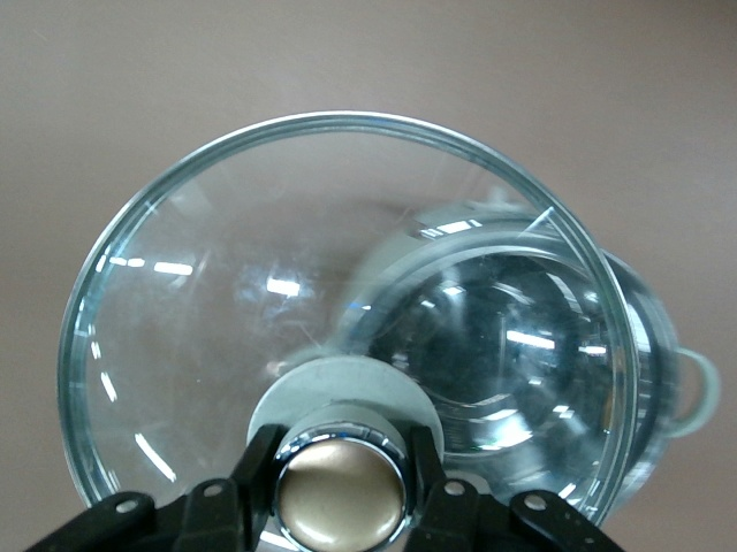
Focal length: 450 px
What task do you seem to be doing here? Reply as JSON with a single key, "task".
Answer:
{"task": "holding a glass lid by its knob, either lifting it off or placing it on a clear pot"}
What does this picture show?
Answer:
A black gripper is at the knob of a clear glass lid, with a see-through pot partly behind it on a plain brownish surface.
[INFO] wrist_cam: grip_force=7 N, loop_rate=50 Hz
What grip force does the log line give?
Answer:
7 N
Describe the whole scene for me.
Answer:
A round, transparent lid with a gold-coloured knob fills much of the view, and your black gripper fingers are on either side of the knob. Behind the lid, off to the right, is a clear pot with a pale loop handle. Both are seen against a plain brownish surface, and bright light reflections show on the glass.
I'd like to know which is nearer the camera: the lid at pixel (x=266, y=288) or pixel (x=503, y=81).
Answer:
lid at pixel (x=266, y=288)
What's the depth of pixel (x=645, y=462) in this frame (mm)? Number only.
Answer:
217
What's the depth to the pot at pixel (x=508, y=344) (mm)? Number only.
Answer:
207
